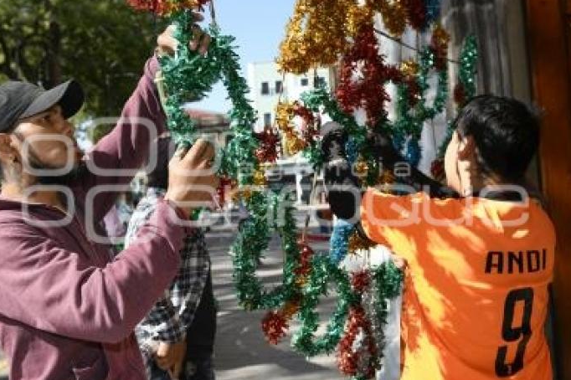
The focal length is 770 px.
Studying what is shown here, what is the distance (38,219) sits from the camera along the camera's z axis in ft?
6.15

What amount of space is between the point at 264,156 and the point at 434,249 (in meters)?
0.56

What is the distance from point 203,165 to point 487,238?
870 mm

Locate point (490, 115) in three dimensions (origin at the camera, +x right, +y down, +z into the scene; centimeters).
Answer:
(58, -21, 219)

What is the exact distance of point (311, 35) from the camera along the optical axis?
8.10ft

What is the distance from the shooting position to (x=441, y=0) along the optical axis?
12.9 feet

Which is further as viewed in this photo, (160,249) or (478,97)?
(478,97)

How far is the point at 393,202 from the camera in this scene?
2181 mm

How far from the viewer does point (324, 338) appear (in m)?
2.58

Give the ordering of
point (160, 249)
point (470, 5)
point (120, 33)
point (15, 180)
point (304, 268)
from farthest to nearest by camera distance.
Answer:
point (120, 33)
point (470, 5)
point (304, 268)
point (15, 180)
point (160, 249)

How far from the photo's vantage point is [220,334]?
8761 millimetres

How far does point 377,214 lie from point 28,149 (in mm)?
969

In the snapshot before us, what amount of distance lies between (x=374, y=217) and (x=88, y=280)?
0.89 m

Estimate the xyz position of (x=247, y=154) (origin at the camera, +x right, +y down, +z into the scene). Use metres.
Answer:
(-0.10, -0.10, 2.07)

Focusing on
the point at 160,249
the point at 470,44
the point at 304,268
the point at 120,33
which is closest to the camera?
the point at 160,249

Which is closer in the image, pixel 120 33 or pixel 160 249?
pixel 160 249

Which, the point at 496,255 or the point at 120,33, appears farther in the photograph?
the point at 120,33

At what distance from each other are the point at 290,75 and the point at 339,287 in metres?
0.73

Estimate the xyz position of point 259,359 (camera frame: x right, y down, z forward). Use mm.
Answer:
(-245, 1619, 7344)

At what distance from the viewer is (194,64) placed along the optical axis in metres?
1.95

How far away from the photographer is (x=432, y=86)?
362 centimetres

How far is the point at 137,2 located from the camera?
6.80ft

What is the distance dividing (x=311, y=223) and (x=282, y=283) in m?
0.80
